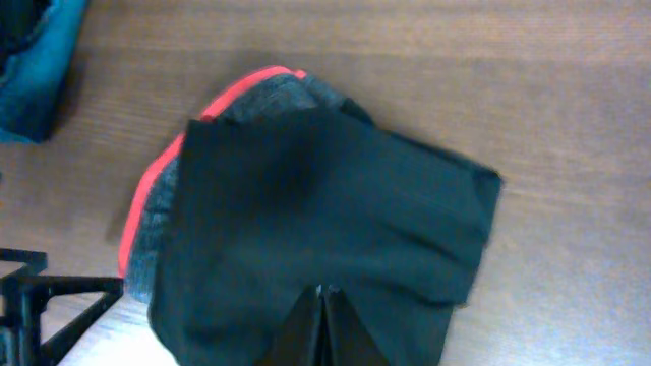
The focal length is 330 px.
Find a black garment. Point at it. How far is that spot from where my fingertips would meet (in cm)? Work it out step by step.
Where the fingertips would meet: pixel (321, 303), depth: about 9.5 cm
Black garment: pixel (319, 201), depth: about 24.2 cm
Ahead = object depth - fingertip depth = 24.2 - 9.5 = 14.7 cm
Right of the fingertips: about -0.2 cm
Down from the fingertips: about -2.0 cm
Distance = sqrt(ahead^2 + right^2 + down^2) = sqrt(14.7^2 + (-0.2)^2 + (-2.0)^2) = 14.8 cm
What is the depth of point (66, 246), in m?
0.331
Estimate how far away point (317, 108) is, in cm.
25.1
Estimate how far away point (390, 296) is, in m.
0.231
